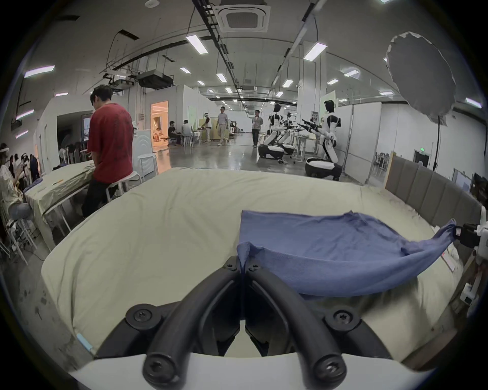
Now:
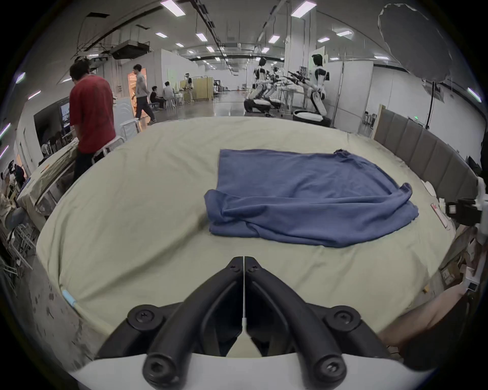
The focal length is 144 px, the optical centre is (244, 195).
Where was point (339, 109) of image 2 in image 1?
[350, 154]
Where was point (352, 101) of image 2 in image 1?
[363, 146]
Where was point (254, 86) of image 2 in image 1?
[268, 132]
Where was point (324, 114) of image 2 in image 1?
[336, 161]
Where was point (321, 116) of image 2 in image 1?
[333, 164]
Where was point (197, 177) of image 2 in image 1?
[217, 253]
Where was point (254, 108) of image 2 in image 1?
[268, 154]
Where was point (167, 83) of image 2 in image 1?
[186, 121]
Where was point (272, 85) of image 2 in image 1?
[285, 131]
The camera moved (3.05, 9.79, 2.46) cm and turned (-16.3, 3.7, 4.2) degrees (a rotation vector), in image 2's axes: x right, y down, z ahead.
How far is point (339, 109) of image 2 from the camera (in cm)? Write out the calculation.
Match in image 1: (350, 154)
Lens distortion: too large to triangulate
Estimated depth: about 252.8 cm
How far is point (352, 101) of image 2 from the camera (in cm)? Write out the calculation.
Match in image 1: (363, 146)
Lens distortion: too large to triangulate
Estimated depth: about 200.6 cm
